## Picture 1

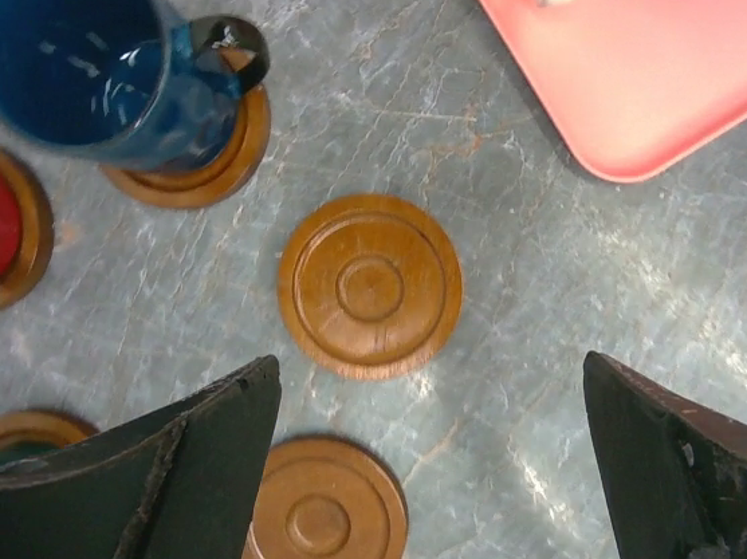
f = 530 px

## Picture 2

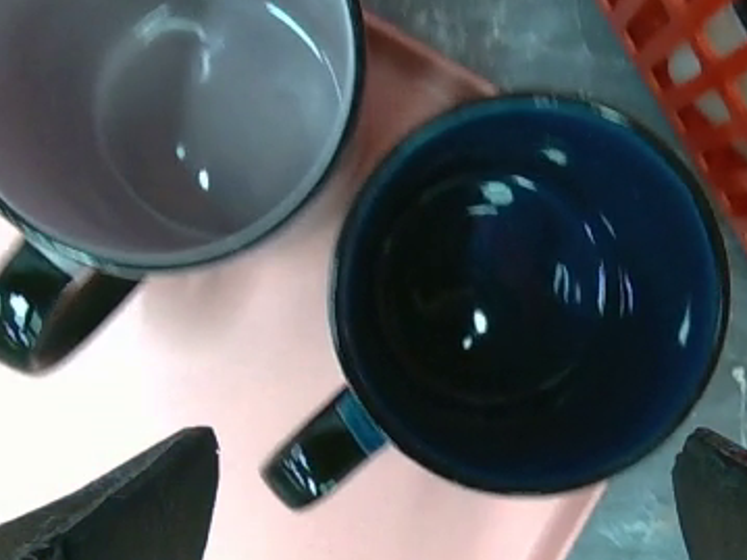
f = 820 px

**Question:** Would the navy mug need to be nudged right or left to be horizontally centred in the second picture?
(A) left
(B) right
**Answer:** (A)

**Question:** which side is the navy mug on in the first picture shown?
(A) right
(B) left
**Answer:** (B)

